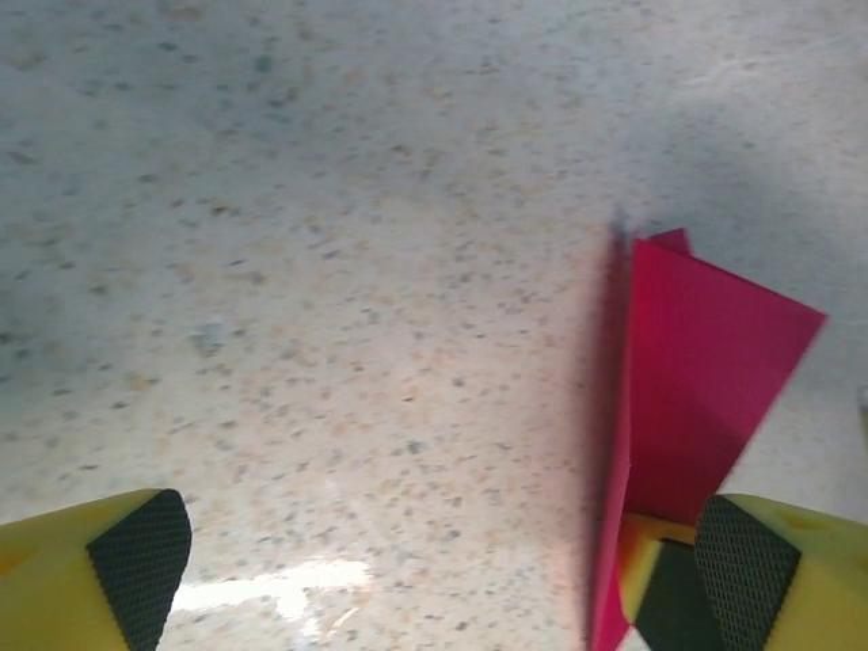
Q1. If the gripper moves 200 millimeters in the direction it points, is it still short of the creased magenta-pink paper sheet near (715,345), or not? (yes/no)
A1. No

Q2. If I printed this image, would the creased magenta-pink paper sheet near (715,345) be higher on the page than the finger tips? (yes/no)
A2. Yes

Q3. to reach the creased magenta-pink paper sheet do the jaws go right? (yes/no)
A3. Yes

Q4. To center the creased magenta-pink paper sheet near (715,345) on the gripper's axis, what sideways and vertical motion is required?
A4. 109 millimeters to the right, then 30 millimeters down

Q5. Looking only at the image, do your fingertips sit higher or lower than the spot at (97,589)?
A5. Higher

